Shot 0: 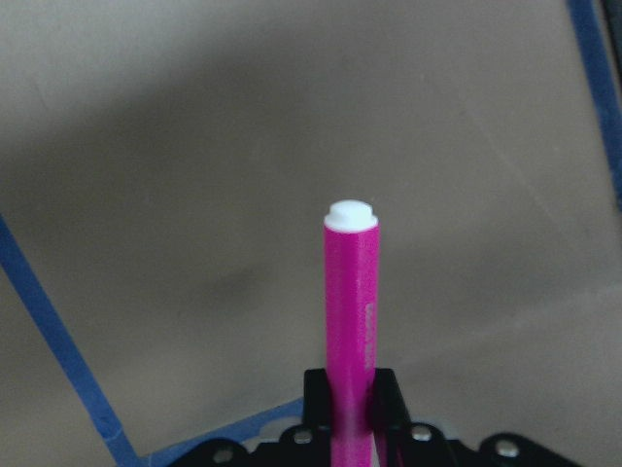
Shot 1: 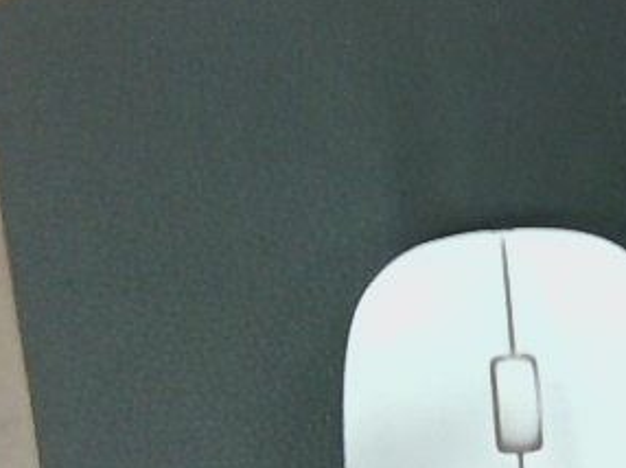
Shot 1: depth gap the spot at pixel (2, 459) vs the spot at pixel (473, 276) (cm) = 3.0
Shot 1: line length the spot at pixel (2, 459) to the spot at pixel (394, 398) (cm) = 7.6
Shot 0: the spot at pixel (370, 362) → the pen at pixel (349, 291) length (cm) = 2.6
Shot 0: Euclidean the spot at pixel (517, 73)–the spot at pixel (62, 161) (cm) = 16.8
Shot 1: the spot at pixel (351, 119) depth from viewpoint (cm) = 17.7
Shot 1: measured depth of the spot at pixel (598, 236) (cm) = 17.4
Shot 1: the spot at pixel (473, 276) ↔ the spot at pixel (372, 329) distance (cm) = 1.8
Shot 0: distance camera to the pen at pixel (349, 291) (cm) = 13.3
